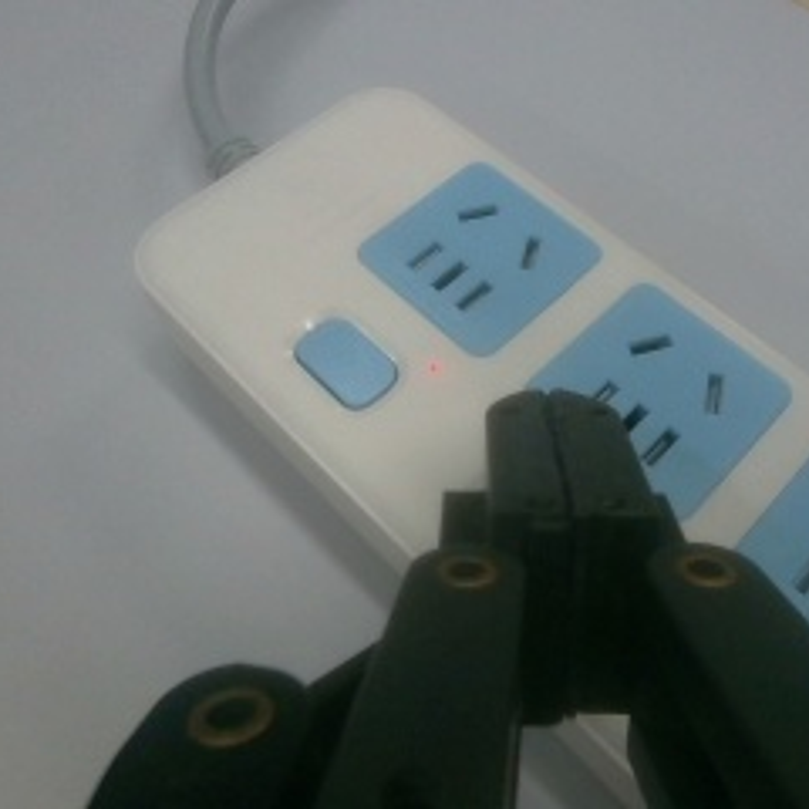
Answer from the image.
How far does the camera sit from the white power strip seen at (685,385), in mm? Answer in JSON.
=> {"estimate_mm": 125}
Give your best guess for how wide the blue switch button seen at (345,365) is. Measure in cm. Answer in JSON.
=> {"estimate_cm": 1.2}
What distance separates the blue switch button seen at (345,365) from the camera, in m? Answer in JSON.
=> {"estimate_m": 0.126}
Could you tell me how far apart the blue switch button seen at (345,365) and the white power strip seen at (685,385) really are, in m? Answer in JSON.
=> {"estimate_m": 0.058}
